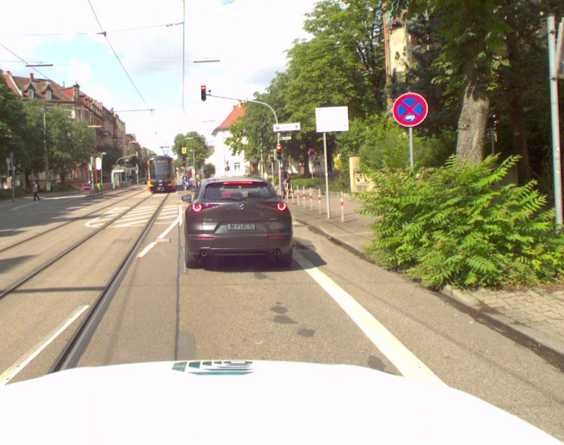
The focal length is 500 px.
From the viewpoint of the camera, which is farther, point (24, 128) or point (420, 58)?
point (24, 128)

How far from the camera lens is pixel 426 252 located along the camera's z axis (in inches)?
304

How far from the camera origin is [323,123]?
625 inches

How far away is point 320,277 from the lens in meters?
7.71

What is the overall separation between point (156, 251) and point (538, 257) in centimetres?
646

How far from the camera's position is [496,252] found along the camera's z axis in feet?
23.7

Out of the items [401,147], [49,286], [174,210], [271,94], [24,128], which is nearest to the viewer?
[49,286]

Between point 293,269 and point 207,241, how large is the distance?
1.49m

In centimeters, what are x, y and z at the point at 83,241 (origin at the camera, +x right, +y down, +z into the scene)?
(-497, 49, 1174)

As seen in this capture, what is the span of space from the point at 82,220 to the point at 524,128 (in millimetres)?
15036

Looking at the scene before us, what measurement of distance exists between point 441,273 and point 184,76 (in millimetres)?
14834

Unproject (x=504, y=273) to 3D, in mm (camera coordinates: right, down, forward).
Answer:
(2714, 598, 6899)

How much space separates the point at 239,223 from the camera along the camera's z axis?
7.92 m

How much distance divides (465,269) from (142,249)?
20.6 ft

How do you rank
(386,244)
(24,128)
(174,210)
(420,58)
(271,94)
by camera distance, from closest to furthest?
(386,244) → (420,58) → (174,210) → (271,94) → (24,128)

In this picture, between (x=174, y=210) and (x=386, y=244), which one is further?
(x=174, y=210)

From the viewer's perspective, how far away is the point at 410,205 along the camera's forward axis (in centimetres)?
839

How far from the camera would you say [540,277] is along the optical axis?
22.4 feet

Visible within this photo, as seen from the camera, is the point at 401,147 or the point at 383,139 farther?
the point at 383,139

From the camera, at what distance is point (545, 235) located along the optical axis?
750 cm

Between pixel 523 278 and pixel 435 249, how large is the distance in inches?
47.8

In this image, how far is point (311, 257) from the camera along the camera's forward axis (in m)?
9.71

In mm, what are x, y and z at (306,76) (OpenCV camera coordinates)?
(1428, -9985, 33905)
